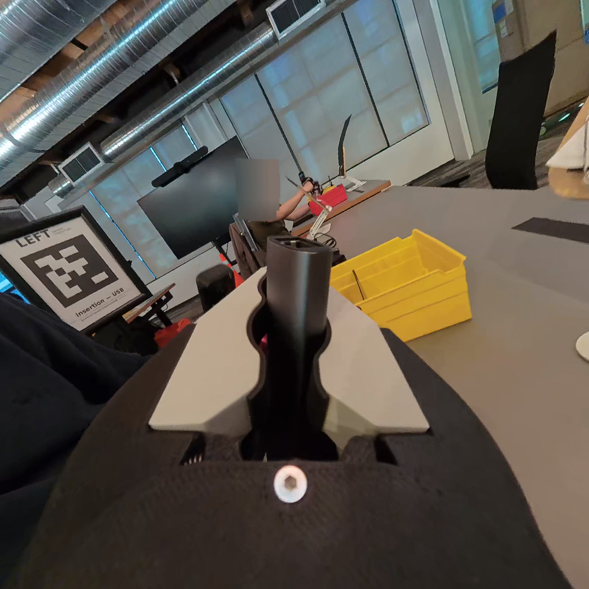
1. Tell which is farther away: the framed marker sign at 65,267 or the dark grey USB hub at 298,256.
the framed marker sign
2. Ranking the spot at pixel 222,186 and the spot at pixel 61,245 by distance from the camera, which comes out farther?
the spot at pixel 222,186
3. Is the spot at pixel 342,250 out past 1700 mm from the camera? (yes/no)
no
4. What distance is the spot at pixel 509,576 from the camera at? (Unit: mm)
40 mm
